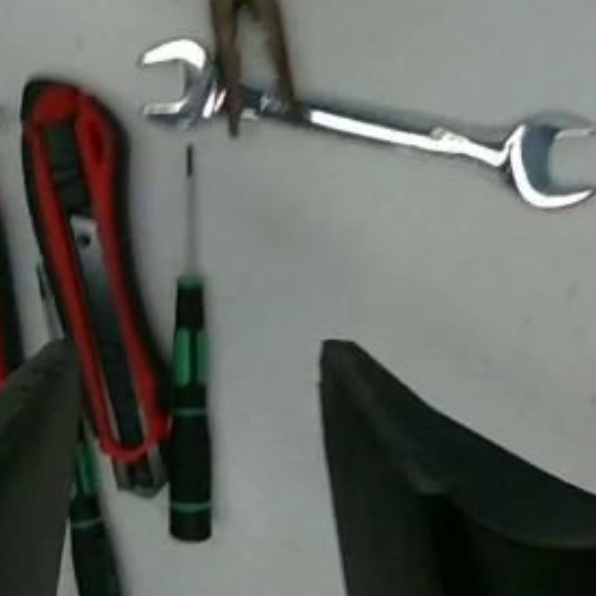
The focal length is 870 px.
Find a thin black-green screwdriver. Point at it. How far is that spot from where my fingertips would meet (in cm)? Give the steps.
Where the fingertips would meet: pixel (196, 360), depth ≈ 14.9 cm
Thin black-green screwdriver: pixel (189, 432), depth ≈ 31.7 cm
Forward = object depth − fingertip depth = 31.7 − 14.9 = 16.8 cm
Right of the fingertips ≈ -0.5 cm
Down from the fingertips ≈ 5.3 cm
Total distance = √(forward² + right² + down²) = √(16.8² + (-0.5)² + 5.3²) = 17.6 cm
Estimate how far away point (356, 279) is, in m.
0.323
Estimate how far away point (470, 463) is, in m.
0.089
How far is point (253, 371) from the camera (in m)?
0.327
